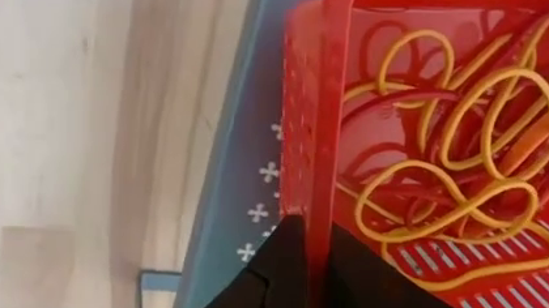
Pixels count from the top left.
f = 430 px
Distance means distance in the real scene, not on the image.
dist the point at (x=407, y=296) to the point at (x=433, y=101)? 10.1cm
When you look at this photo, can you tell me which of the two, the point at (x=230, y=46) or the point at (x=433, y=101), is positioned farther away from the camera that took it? the point at (x=230, y=46)
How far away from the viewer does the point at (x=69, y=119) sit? 26.7cm
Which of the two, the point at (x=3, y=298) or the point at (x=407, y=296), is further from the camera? the point at (x=3, y=298)
